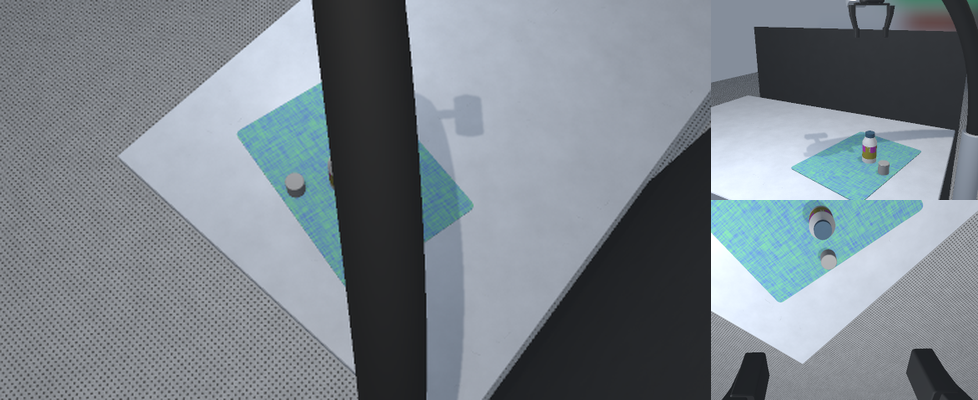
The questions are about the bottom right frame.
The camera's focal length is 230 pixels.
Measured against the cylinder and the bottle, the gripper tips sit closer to the bottle.
